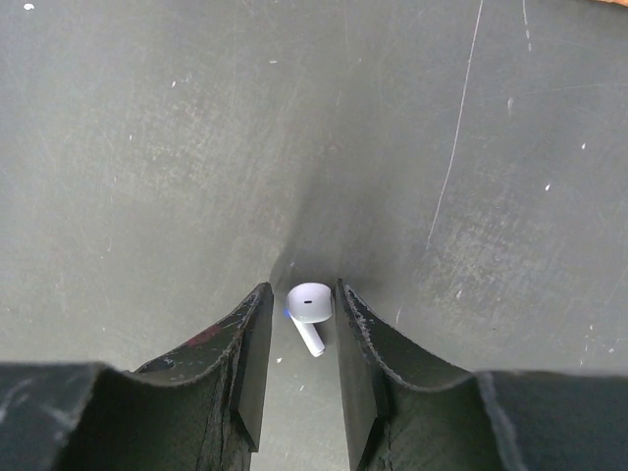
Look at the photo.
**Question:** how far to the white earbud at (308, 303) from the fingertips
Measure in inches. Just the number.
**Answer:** 0.2

